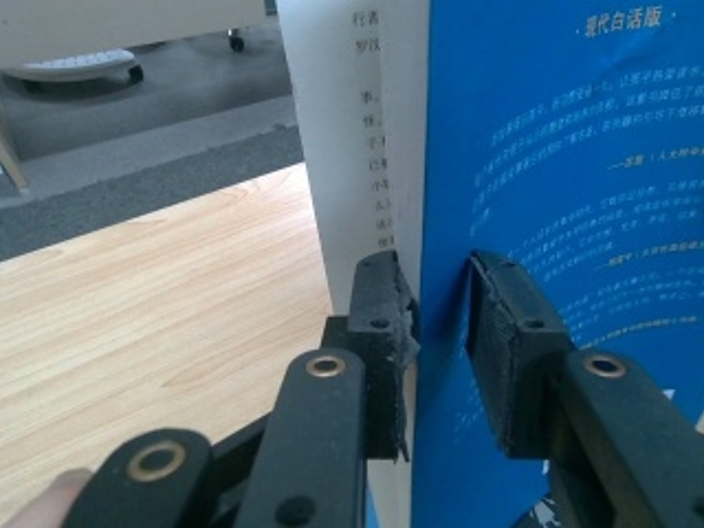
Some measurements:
distance the blue back cover at pixel [623, 166] to the spot at [218, 172] (millimetres):
1433
sensor-to-spot at [573, 216] distance (millimetres):
140
nearest to cam (the spot at [680, 368]|the spot at [579, 216]):
spot at [579, 216]
the blue back cover at pixel [623, 166] z-depth (millimetres):
138
